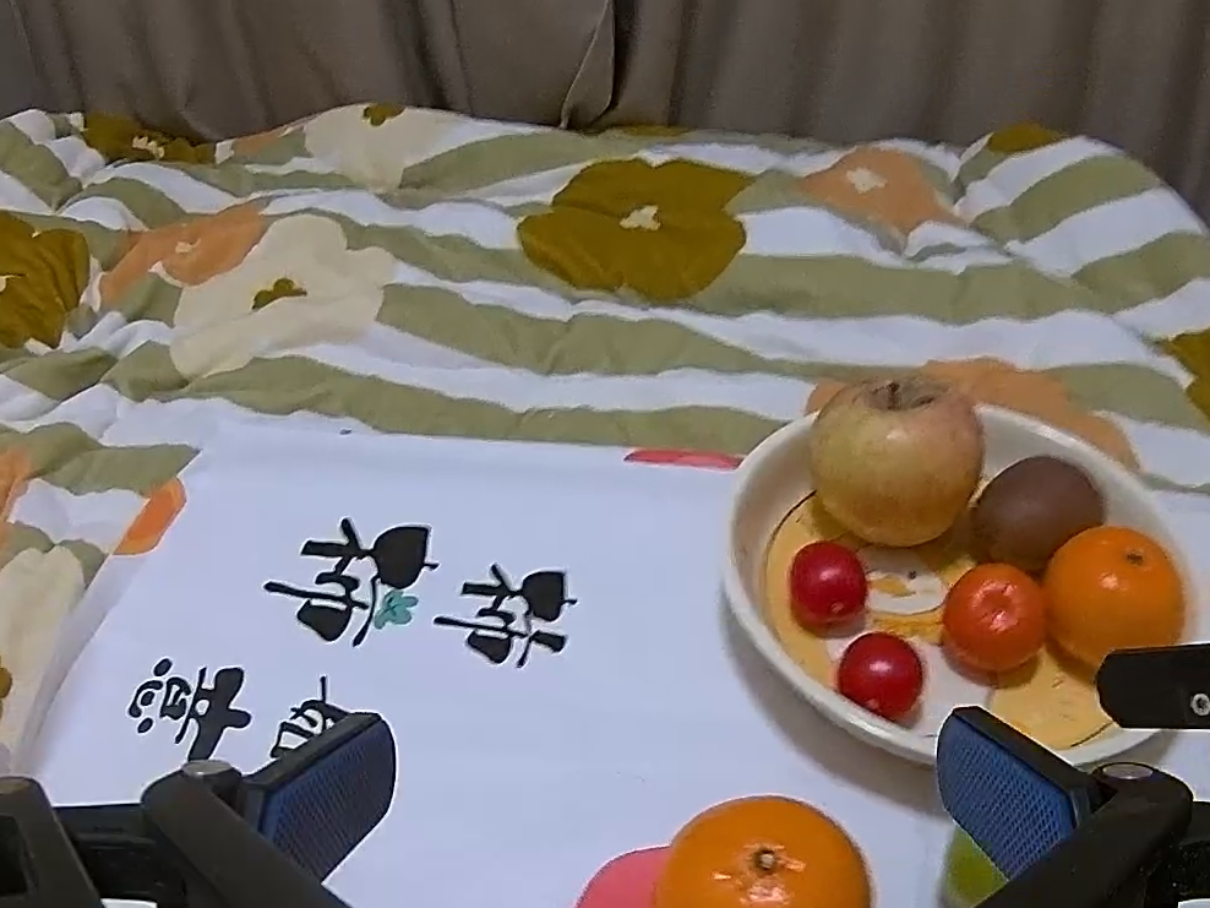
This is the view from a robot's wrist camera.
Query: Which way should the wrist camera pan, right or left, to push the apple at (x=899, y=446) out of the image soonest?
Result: Left
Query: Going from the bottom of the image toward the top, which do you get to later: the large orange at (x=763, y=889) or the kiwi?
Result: The kiwi
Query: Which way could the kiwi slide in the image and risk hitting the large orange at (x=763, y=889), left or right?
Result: Left
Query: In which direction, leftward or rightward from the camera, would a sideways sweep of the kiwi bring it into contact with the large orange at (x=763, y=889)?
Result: Leftward
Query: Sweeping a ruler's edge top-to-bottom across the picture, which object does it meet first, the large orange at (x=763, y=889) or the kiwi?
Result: The kiwi
